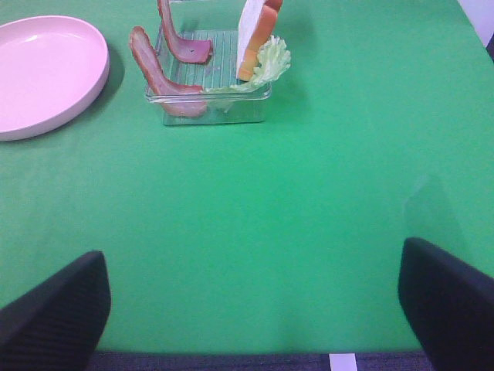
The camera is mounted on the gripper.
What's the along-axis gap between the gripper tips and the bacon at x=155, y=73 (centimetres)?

33 centimetres from the fingertips.

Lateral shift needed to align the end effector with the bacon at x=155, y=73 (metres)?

0.09 metres left, approximately.

